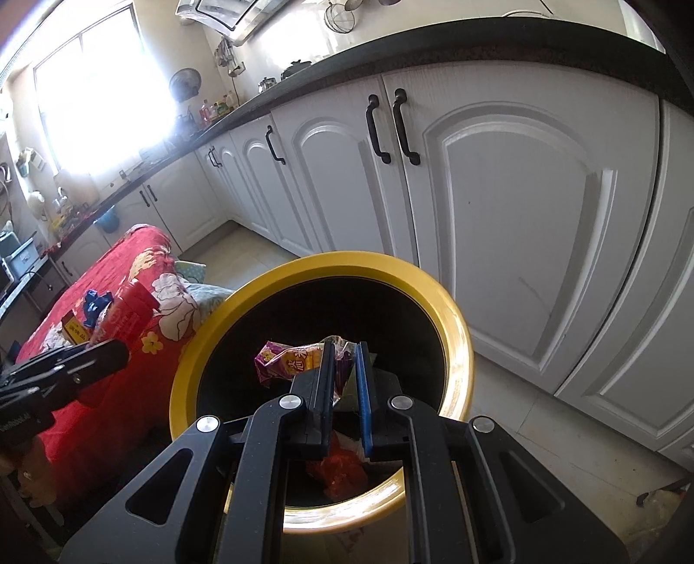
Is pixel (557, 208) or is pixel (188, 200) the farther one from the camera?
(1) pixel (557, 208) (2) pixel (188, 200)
2
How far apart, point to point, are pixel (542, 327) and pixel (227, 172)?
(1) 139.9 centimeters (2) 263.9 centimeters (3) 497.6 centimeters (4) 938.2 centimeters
1
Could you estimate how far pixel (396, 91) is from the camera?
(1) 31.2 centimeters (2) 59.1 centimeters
1
